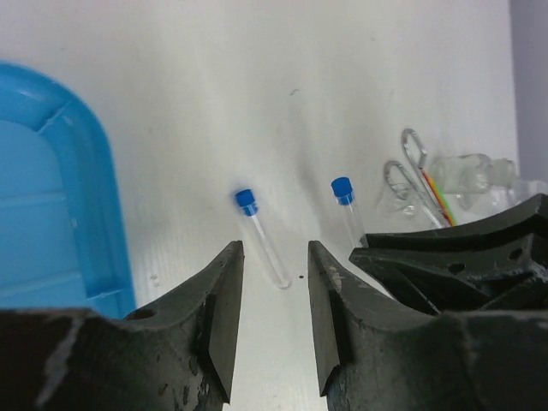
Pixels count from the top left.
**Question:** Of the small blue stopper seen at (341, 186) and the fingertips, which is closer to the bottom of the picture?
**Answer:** the fingertips

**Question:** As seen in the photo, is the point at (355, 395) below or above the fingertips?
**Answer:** below

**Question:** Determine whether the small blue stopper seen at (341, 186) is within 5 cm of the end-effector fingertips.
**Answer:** no

